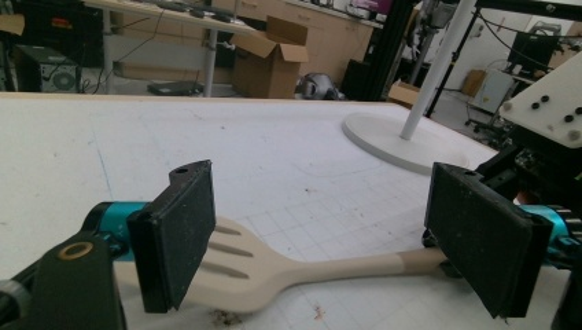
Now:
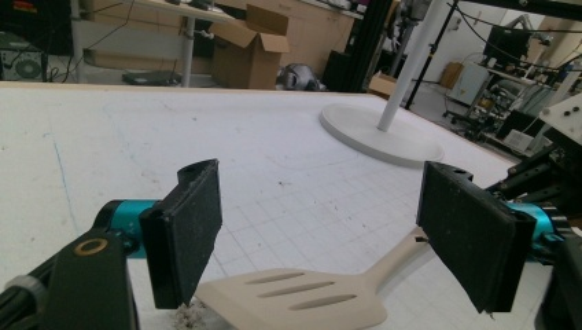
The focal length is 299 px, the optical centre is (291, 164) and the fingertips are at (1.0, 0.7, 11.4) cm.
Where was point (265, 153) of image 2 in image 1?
[291, 160]
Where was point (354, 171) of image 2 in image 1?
[378, 179]
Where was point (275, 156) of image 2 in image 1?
[300, 163]
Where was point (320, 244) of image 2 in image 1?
[347, 249]
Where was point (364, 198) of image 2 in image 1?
[389, 206]
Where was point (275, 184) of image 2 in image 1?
[301, 191]
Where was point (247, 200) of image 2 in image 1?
[276, 205]
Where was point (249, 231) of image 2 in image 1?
[278, 236]
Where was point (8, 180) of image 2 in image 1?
[61, 184]
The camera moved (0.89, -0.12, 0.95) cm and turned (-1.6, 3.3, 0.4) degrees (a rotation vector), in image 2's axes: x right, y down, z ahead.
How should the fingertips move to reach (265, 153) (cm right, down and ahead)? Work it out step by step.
Same point in image 1: (291, 160)
Lens distortion: small
With the camera's turn undone = (291, 160) rotated by (1.6, -3.3, -0.4) degrees = (274, 152)
Disparity in x = 274 - 265 = 9 px, too small to triangulate
Estimated depth ~ 34.9 cm
Right of the camera = (x - centre x) * depth / focal length = (265 - 291) * 34.9 / 299 = -3.0 cm
Down from the camera = (y - centre y) * depth / focal length = (153 - 164) * 34.9 / 299 = -1.3 cm
Offset = (right, down, depth) - fingertips = (-3.0, -1.3, 34.9) - (1.0, 0.7, 11.4) = (-4.0, -2.0, 23.5) cm
Between the fingers? no
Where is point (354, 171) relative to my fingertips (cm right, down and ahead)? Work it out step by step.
Same point in image 1: (378, 179)
Lens distortion: small
With the camera's turn undone = (378, 179) rotated by (1.6, -3.3, -0.4) degrees = (360, 170)
Disparity in x = 360 - 354 = 6 px, too small to triangulate
Estimated depth ~ 36.8 cm
Right of the camera = (x - centre x) * depth / focal length = (354 - 291) * 36.8 / 299 = 7.8 cm
Down from the camera = (y - centre y) * depth / focal length = (171 - 164) * 36.8 / 299 = 0.9 cm
Offset = (right, down, depth) - fingertips = (7.8, 0.9, 36.8) - (1.0, 0.7, 11.4) = (6.8, 0.2, 25.4) cm
Between the fingers? no
